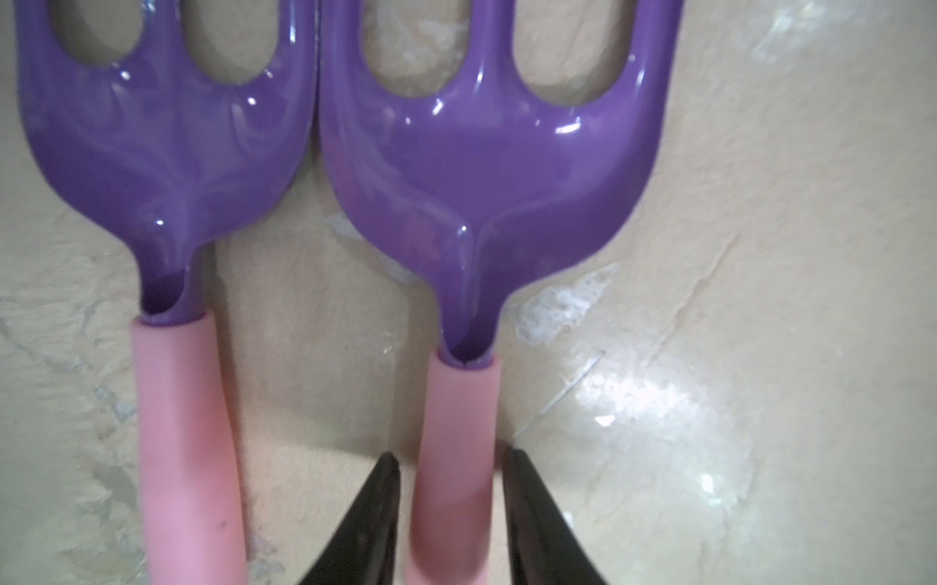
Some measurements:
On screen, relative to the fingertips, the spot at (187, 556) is lower.
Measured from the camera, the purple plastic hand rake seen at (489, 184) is 7.1 cm away.
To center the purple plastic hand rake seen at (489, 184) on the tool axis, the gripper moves 0.7 cm right and 7.4 cm up.
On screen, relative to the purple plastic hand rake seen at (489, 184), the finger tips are lower.
